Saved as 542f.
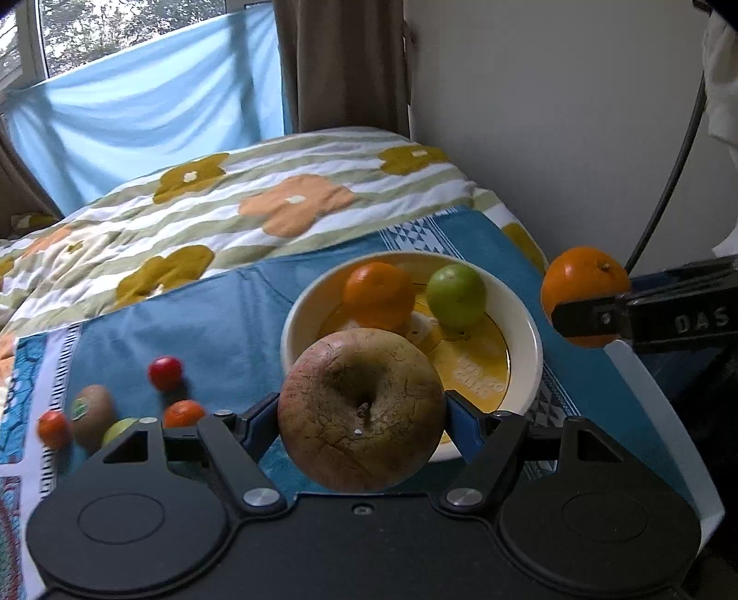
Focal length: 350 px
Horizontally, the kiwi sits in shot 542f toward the left.
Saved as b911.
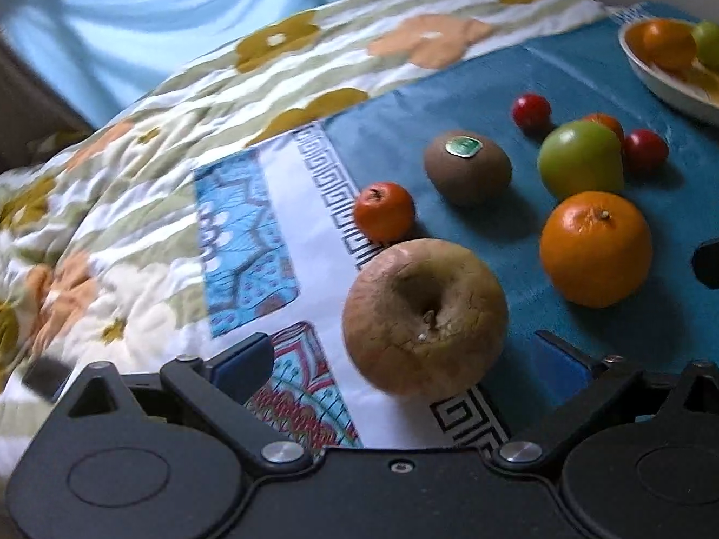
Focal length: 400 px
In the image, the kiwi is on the right.
